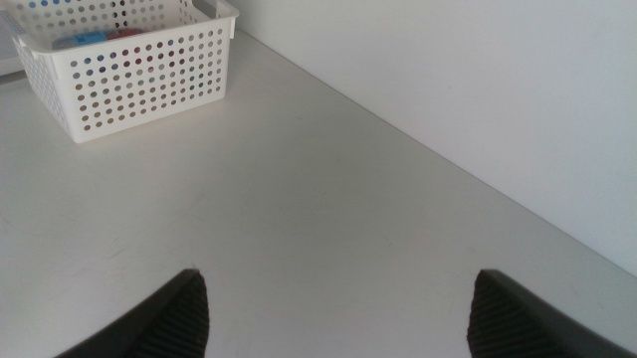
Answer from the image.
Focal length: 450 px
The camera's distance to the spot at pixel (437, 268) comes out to 559 millimeters.
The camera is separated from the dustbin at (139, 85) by 594 millimeters.
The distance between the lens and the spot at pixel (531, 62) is 558 millimeters.
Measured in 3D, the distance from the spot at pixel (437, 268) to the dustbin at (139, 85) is 449 millimeters.
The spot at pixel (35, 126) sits 627 millimeters from the camera.
